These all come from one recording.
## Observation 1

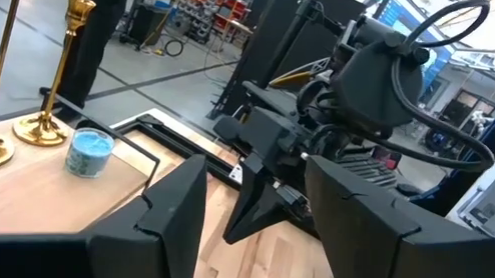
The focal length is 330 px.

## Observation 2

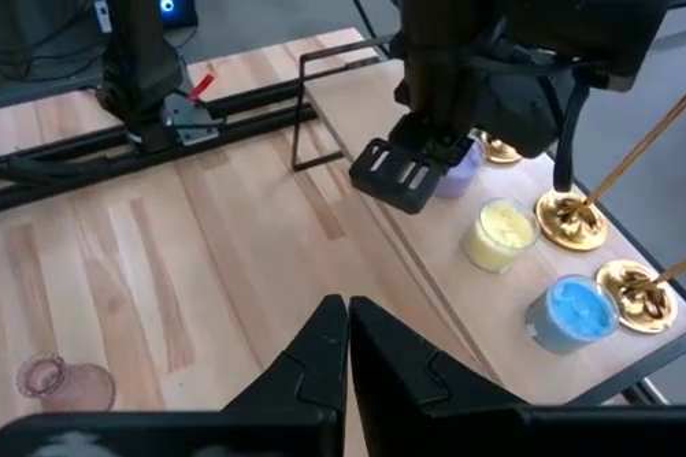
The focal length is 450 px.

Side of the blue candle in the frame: right.
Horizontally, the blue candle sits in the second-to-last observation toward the left.
